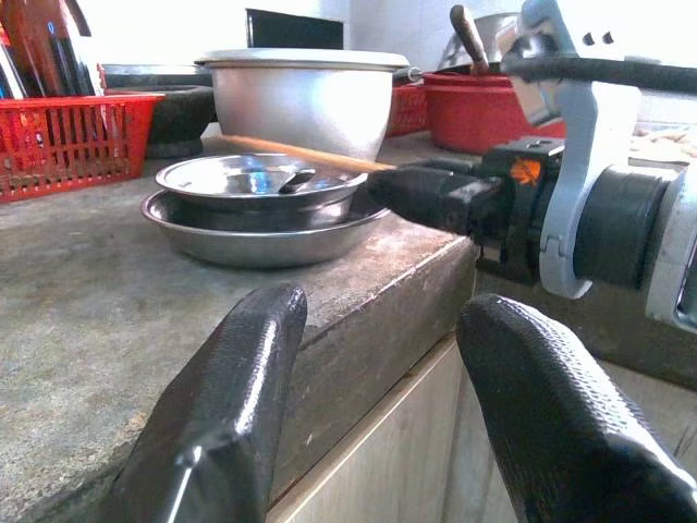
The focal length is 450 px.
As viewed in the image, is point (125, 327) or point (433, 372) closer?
point (125, 327)

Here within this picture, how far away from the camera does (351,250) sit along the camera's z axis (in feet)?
0.935

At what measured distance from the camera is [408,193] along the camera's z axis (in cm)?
20.2

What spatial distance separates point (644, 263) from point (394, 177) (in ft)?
0.361

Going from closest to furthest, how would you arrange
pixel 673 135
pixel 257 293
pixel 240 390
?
pixel 240 390
pixel 257 293
pixel 673 135

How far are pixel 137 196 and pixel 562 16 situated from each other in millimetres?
377

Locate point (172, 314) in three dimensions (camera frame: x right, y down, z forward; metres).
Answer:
(-0.085, 0.026, 0.210)

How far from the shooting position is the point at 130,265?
26.3 centimetres

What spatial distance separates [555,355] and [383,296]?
0.556ft

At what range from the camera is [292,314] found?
0.301 ft

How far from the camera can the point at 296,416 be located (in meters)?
0.200

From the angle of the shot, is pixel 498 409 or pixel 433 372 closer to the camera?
pixel 498 409

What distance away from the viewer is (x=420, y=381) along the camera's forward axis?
30.7 centimetres

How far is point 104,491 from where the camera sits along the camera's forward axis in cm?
13.1

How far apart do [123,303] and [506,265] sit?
7.19 inches

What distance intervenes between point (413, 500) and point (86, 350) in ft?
0.982

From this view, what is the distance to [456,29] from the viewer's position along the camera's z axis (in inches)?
17.05

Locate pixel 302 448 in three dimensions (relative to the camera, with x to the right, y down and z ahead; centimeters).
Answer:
(-2.3, 9.1, 21.2)

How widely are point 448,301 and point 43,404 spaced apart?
0.791 feet

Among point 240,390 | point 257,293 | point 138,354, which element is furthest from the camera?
point 138,354

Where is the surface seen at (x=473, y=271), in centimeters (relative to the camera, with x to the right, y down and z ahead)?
(9.4, 0.9, 34.0)

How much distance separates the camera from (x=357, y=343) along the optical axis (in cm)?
22.7

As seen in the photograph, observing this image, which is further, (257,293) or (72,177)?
(72,177)
